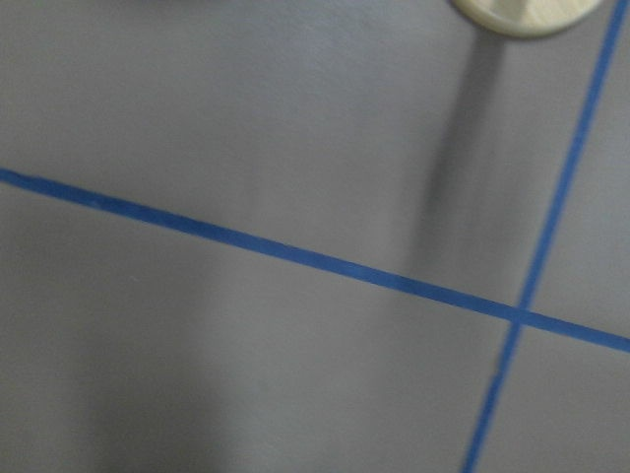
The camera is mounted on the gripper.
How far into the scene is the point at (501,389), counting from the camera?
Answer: The depth is 0.330 m.
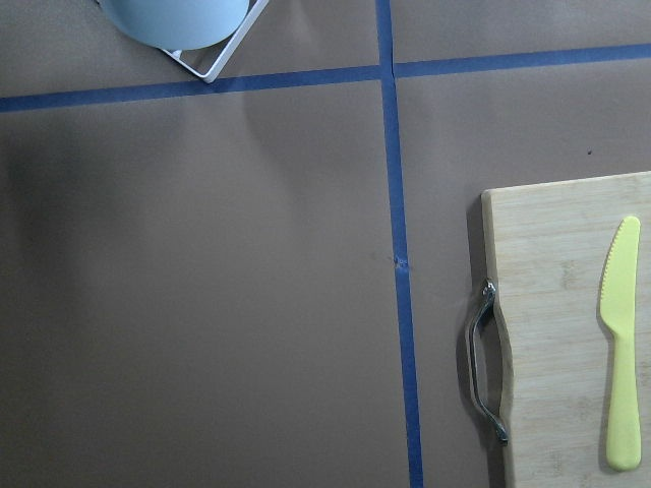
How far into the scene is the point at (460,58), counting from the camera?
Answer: The depth is 0.323 m.
